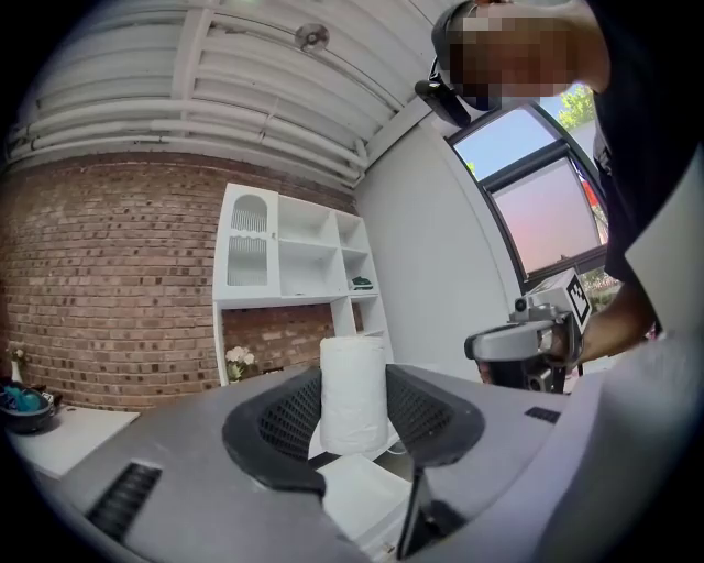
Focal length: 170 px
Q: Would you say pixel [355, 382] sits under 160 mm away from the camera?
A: Yes.
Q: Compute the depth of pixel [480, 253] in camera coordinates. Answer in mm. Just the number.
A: 967
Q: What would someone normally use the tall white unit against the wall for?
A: Storing and displaying things.
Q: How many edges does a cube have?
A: A cube has twelve edges.
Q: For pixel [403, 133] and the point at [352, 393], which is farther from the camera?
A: pixel [403, 133]
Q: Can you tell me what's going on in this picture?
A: A gripper's black jaws are around a white roll in a room with a brick wall and white shelving, while a person with a blurred face stands at the right holding a device.
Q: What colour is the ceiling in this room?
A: The ceiling is white.
